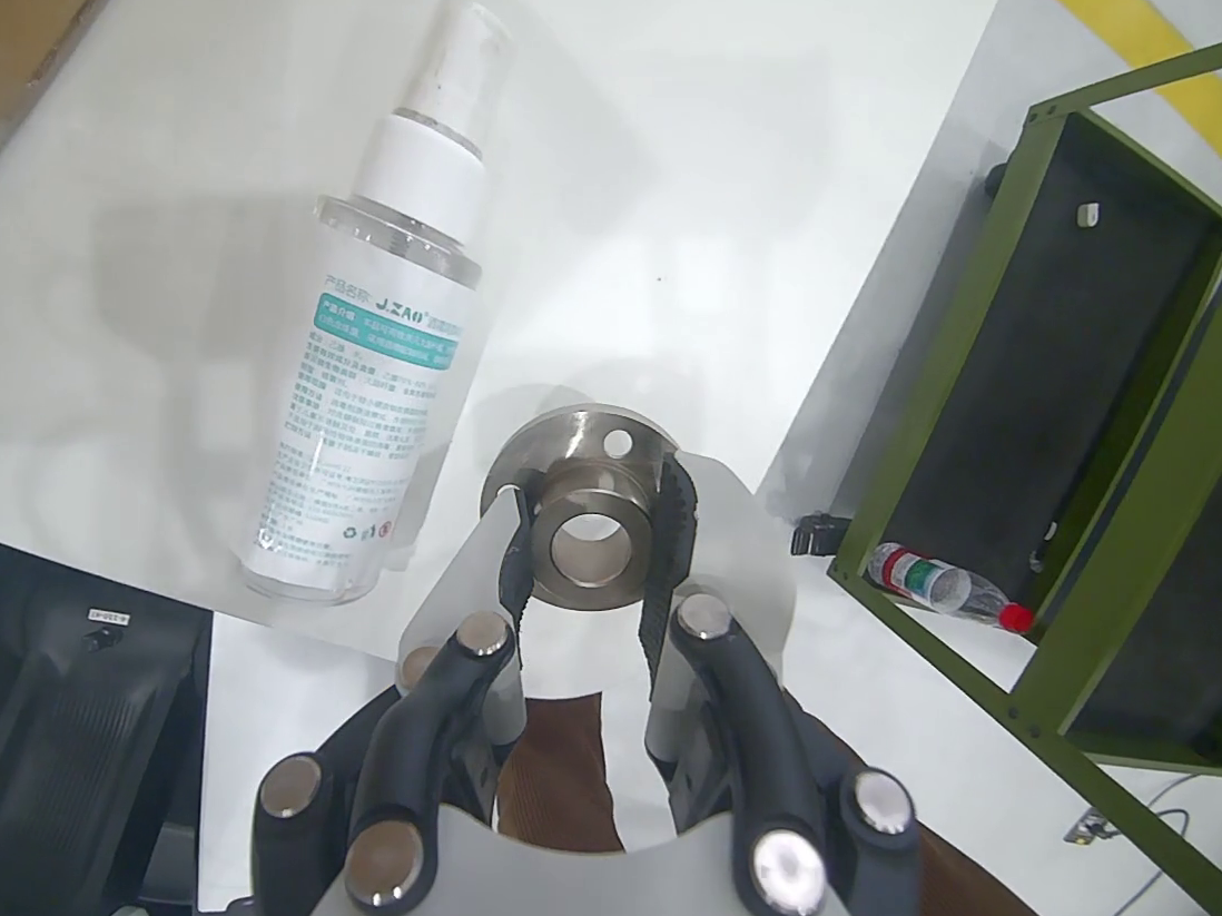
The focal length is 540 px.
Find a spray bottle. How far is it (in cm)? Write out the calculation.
Pixel: (393, 291)
Edges: (314, 285), (470, 319)
Size in pixels = √((470 - 314)² + (319 - 285)²) = 160 px
Actual size ≈ 3.4 cm
Distance from the camera = focal length × actual size / size in pixels = 540 × 3.4 / 160 = 11.5 cm
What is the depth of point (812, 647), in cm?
96.3
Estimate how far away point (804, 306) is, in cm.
16.3
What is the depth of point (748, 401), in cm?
17.0
